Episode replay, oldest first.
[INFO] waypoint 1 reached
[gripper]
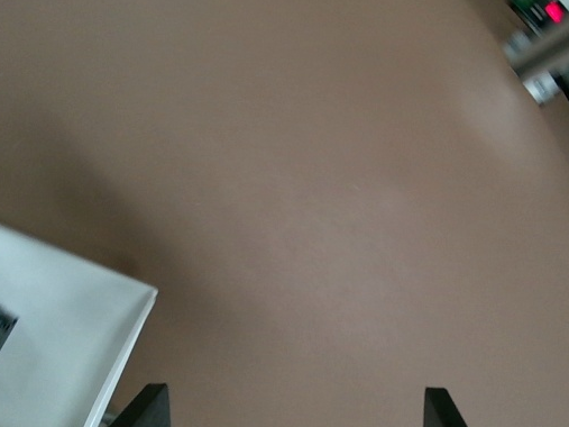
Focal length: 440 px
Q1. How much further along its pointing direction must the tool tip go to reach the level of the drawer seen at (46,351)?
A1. 7 inches ahead.

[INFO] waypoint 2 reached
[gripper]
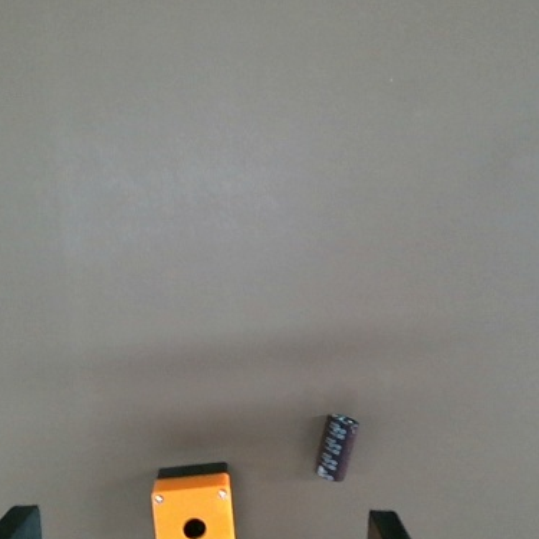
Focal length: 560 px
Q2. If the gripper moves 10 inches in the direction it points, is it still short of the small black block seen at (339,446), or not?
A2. Yes.

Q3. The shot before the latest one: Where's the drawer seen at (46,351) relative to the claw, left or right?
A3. That's left.

